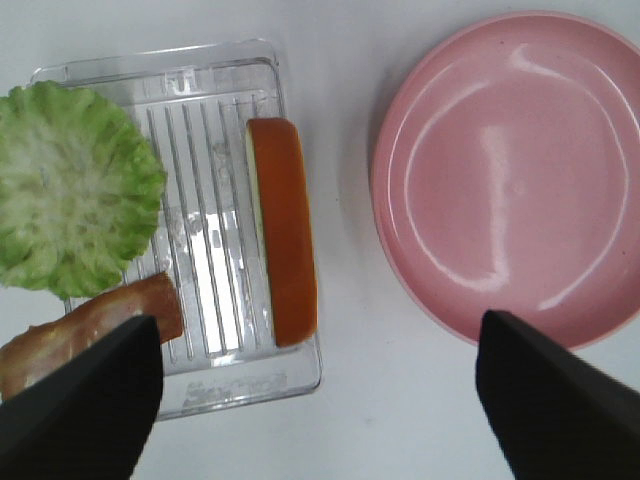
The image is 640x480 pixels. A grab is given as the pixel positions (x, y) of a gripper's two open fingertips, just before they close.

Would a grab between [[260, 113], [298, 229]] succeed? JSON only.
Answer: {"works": false, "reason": "finger_hits_object"}

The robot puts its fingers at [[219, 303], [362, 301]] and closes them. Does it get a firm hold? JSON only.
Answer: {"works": true}

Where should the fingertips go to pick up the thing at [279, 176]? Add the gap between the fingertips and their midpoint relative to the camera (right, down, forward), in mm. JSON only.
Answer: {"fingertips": [[239, 234], [334, 224]], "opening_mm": 42, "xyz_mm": [-14, 5, 215]}

